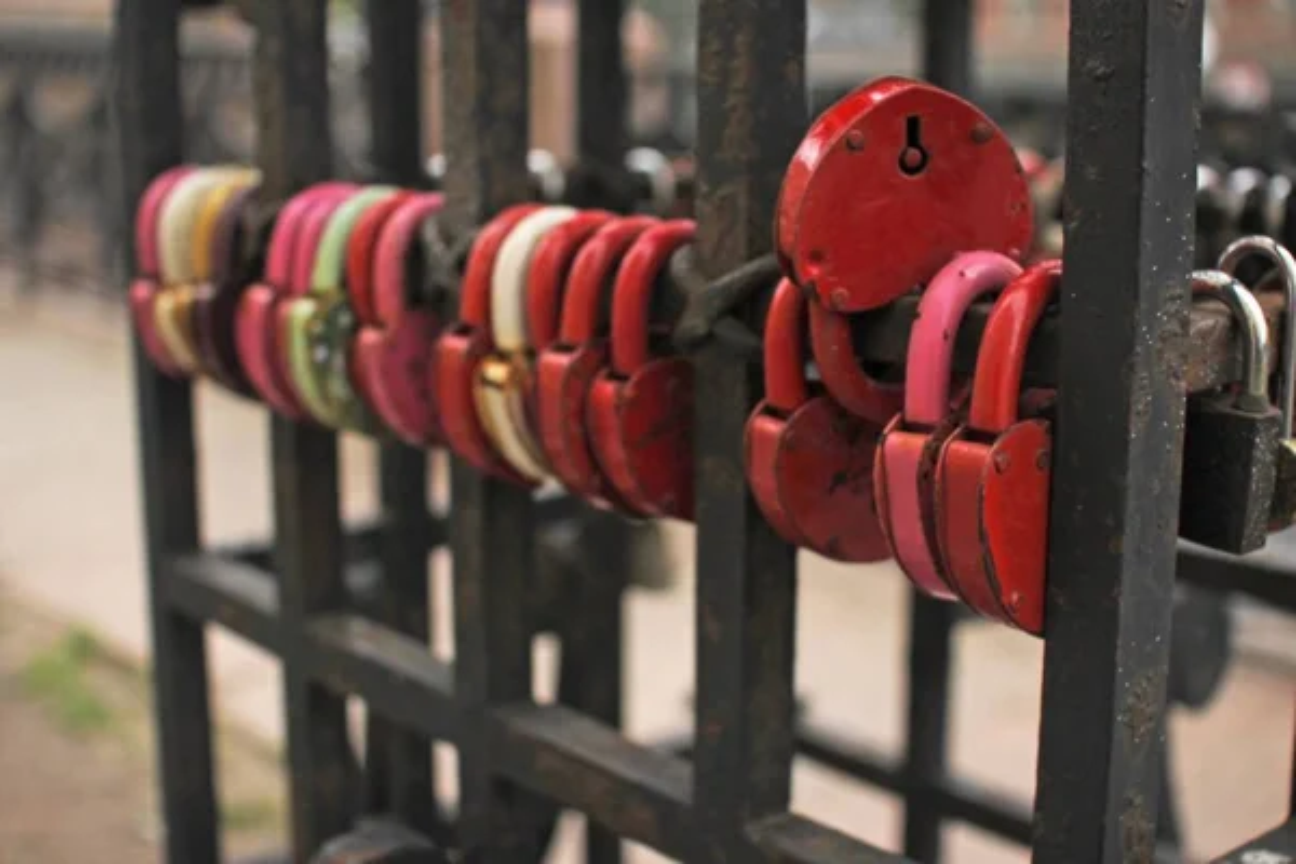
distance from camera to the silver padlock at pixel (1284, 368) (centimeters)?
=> 97.2 cm
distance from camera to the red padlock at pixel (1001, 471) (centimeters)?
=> 90.9 cm
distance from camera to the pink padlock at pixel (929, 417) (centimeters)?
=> 95.0 cm
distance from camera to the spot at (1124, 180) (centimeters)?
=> 89.2 cm
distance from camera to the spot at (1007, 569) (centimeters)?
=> 92.2 cm
